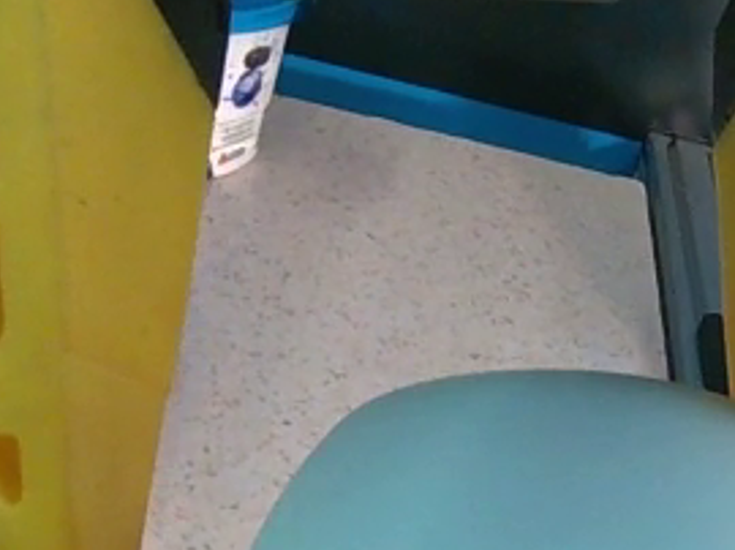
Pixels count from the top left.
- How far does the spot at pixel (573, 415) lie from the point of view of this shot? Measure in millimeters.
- approximately 75 millimeters
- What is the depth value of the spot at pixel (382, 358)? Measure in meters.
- approximately 0.475 meters
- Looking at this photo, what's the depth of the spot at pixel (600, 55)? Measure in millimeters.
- approximately 687 millimeters
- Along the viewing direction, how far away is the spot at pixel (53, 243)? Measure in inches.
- approximately 3.3 inches
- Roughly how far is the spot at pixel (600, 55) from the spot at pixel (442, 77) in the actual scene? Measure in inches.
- approximately 4.2 inches
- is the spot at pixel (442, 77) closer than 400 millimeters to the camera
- no
